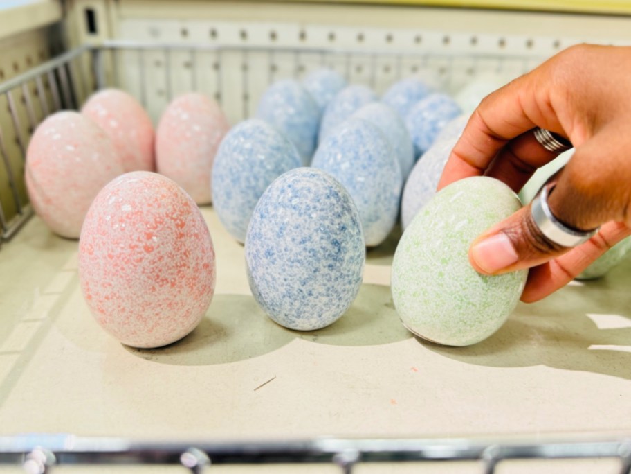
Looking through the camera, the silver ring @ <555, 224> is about 267 mm away.
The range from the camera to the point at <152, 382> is 305 mm.
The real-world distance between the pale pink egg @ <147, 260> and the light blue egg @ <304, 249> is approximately 61 mm.
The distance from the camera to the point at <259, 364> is 316 mm.
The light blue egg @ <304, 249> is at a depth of 312 mm.
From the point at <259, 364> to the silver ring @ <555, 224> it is 127 mm.
